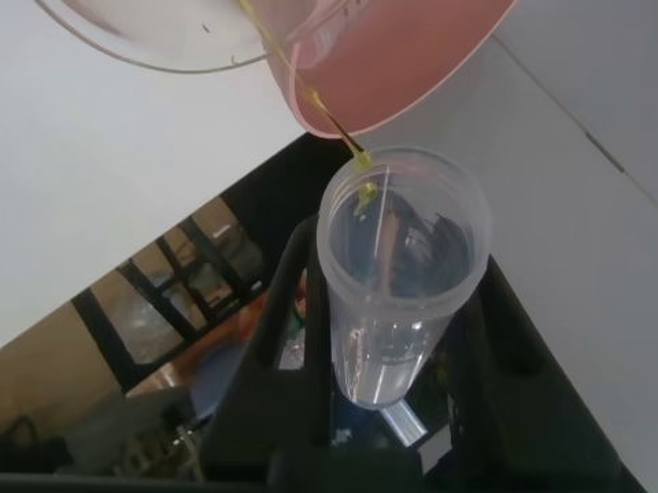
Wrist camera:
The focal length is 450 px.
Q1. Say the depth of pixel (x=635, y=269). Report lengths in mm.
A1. around 389 millimeters

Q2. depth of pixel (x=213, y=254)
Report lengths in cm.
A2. around 93.7 centimeters

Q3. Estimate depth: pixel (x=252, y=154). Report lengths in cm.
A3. around 35.0 centimeters

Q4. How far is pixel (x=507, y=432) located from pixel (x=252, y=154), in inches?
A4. around 12.3 inches

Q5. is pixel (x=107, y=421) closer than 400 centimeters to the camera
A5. yes

